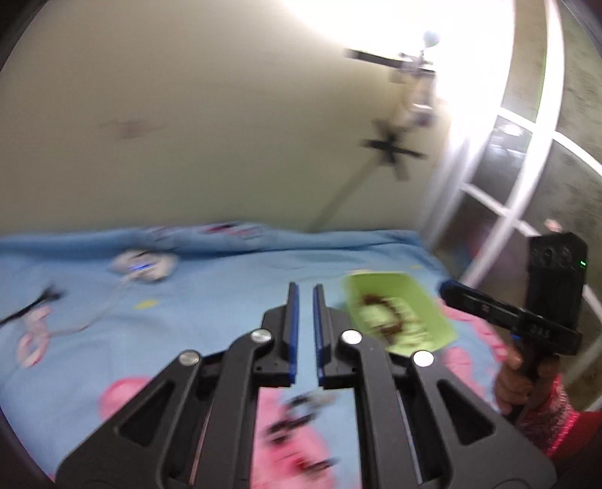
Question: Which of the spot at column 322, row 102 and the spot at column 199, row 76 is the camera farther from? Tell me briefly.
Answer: Farther: the spot at column 322, row 102

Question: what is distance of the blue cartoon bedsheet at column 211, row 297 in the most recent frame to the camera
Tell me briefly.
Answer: 305 millimeters from the camera.

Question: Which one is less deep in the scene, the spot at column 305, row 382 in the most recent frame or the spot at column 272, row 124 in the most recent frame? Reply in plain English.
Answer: Looks like the spot at column 305, row 382 in the most recent frame.

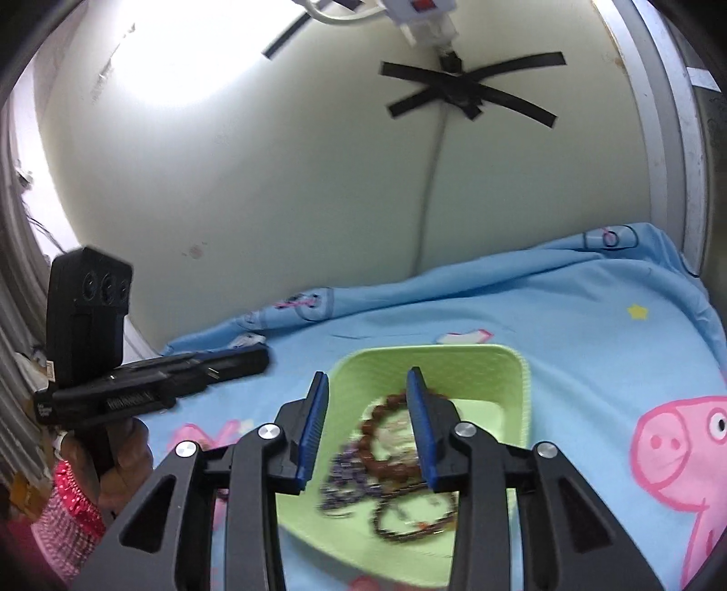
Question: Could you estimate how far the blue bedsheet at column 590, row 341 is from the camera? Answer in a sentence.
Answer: I'd estimate 192 millimeters.

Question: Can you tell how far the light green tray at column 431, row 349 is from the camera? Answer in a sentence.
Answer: The camera is 218 millimeters from the light green tray at column 431, row 349.

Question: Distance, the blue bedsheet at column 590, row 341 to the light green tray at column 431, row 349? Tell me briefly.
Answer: Somewhere around 155 millimeters.

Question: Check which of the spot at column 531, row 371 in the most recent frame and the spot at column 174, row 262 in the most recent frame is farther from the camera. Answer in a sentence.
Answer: It would be the spot at column 174, row 262 in the most recent frame.

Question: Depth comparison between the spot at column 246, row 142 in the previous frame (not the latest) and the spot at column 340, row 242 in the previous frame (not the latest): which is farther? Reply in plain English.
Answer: The spot at column 340, row 242 in the previous frame (not the latest), I'd say.

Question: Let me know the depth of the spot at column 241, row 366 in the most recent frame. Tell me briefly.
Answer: 154 millimeters from the camera.

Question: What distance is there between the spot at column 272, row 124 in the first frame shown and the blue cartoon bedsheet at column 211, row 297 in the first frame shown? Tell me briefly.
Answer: Close to 276 millimeters.

